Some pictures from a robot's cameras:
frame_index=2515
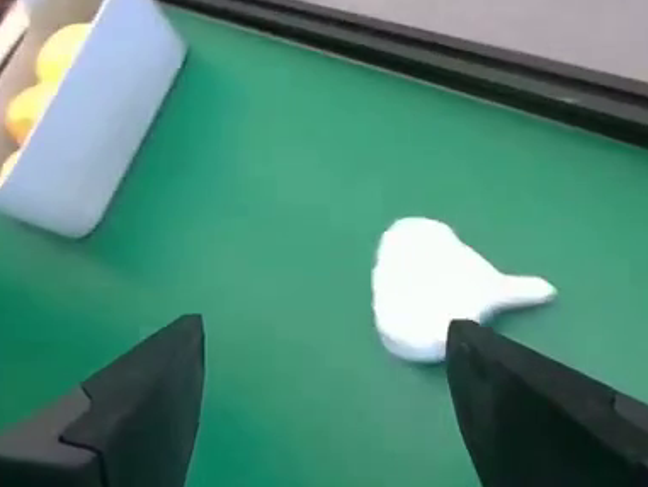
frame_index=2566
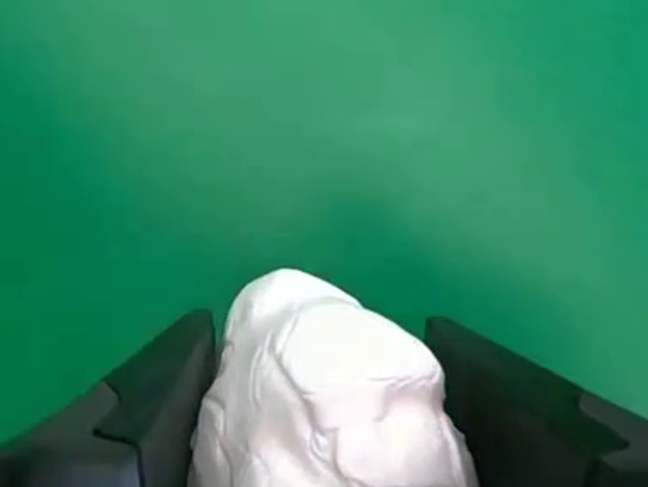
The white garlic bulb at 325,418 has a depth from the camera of 7.6 centimeters.
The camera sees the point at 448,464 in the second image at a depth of 7.8 centimeters.
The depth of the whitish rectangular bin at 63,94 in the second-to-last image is 33.3 centimeters.
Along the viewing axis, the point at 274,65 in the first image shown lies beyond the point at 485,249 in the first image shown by 10.7 centimeters.
